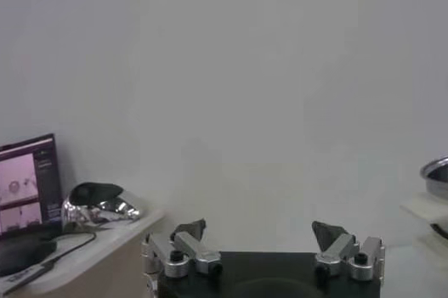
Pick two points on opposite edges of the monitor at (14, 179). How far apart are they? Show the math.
Physical size ≈ 25.6 cm
Opposite edges: (10, 144), (21, 231)
Size in the image = √((21 − 10)² + (231 − 144)²) = 88 px
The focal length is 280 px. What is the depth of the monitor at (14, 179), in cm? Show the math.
Distance from the camera = focal length × physical size / size in the image = 280 × 25.6 / 88 = 81.5 cm
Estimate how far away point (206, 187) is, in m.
0.74
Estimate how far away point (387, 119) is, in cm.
66.0
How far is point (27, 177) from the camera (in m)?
0.80
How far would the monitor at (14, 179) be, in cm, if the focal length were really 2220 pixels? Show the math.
Distance from the camera = focal length × physical size / size in the image = 2220 × 25.6 / 88 = 645.8 cm
